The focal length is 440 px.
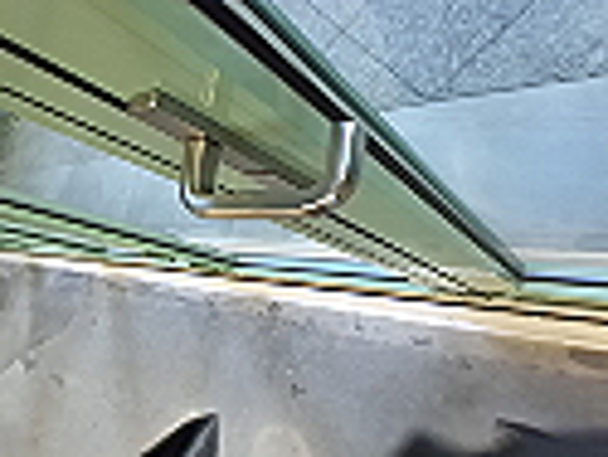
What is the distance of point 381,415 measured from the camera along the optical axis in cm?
124.4

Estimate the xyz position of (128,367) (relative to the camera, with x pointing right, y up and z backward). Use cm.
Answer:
(-78.2, -62.1, -194.9)

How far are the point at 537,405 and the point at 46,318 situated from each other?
2.484 m

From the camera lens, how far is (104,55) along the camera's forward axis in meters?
0.227

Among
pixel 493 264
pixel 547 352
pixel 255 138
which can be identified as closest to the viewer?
pixel 255 138

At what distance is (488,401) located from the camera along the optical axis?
1.097 meters

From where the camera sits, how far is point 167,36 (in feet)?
0.694

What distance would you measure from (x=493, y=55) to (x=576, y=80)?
0.239 m

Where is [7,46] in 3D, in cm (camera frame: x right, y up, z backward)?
(-16.2, 10.0, -23.7)

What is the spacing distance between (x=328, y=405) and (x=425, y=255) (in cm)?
80.2

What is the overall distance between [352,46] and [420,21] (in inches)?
10.04

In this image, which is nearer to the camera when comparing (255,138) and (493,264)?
(255,138)

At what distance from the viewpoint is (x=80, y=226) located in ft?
3.690

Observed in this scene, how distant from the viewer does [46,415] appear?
7.362ft

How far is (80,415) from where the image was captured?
207.1 centimetres

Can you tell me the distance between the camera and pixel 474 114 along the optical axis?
4.224 ft

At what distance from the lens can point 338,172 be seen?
28.9 centimetres

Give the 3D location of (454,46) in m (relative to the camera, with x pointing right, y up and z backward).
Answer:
(0.466, 0.565, -1.367)

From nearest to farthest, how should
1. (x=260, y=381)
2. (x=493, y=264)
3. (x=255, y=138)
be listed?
(x=255, y=138) → (x=493, y=264) → (x=260, y=381)

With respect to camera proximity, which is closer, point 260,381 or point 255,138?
point 255,138

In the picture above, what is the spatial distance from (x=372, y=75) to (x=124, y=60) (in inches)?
54.22

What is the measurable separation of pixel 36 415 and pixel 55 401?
0.632ft
